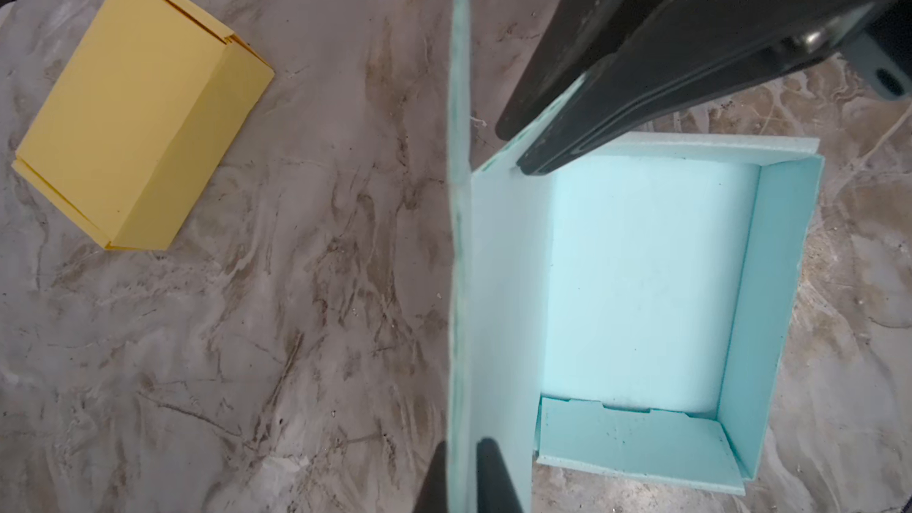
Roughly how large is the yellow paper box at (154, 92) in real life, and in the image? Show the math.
Real size ~ 15.4 cm
Opposite edges: (74, 223), (204, 12)
Apparent size = sqrt((204 - 74)**2 + (223 - 12)**2) = 248 px
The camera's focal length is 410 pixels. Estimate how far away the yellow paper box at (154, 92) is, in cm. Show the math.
Depth = focal length * real size / apparent size = 410 * 15.4 / 248 = 25.5 cm
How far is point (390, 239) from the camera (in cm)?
27.7
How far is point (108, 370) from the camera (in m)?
0.31
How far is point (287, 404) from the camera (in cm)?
28.3
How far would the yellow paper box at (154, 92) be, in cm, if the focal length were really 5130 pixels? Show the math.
Depth = focal length * real size / apparent size = 5130 * 15.4 / 248 = 318.6 cm
